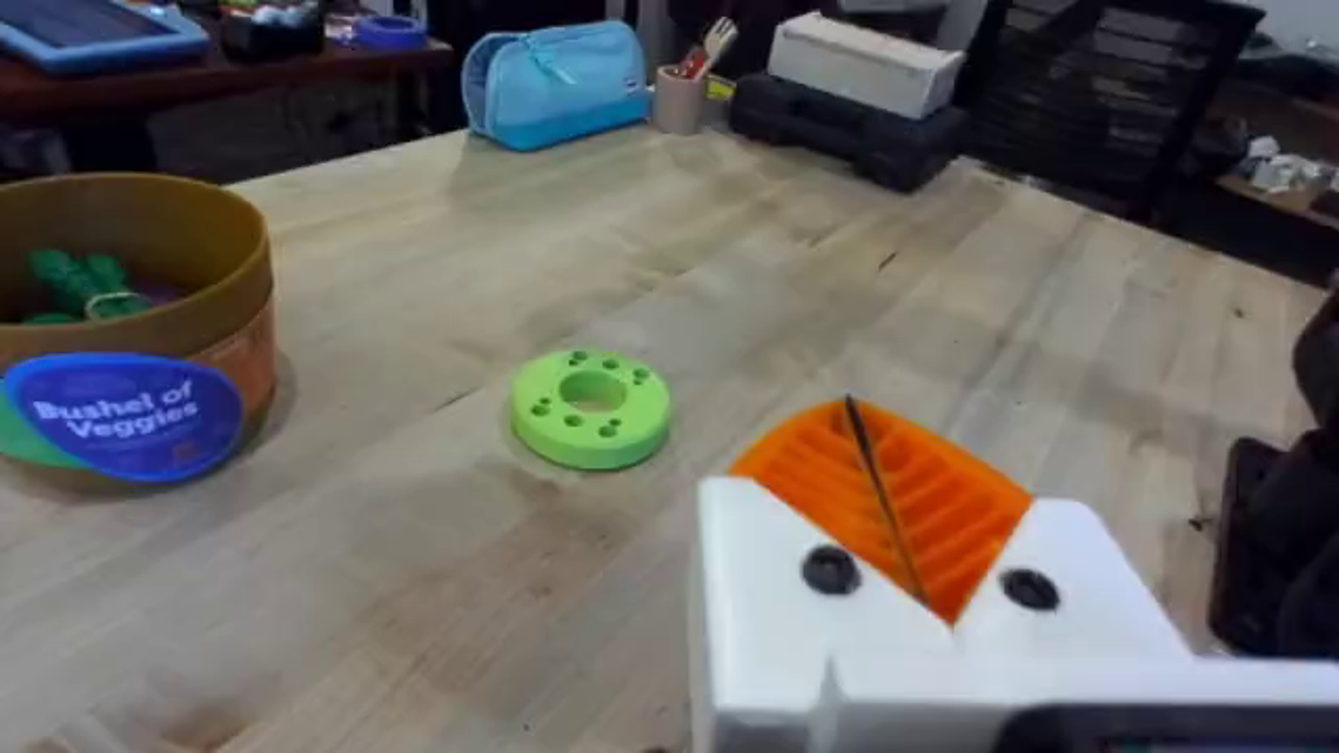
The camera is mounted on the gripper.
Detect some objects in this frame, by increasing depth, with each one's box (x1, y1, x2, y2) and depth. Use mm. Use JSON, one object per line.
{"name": "green toy vegetable", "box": [29, 249, 149, 320], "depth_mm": 358}
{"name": "green round disc", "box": [510, 349, 672, 471], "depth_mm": 414}
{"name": "light blue pencil case", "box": [462, 21, 651, 151], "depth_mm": 754}
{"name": "white box", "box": [768, 13, 964, 119], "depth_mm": 843}
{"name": "pen cup", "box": [651, 65, 707, 134], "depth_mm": 865}
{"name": "blue tape roll", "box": [354, 17, 427, 50], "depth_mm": 1337}
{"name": "black mesh office chair", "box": [956, 0, 1264, 220], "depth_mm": 1478}

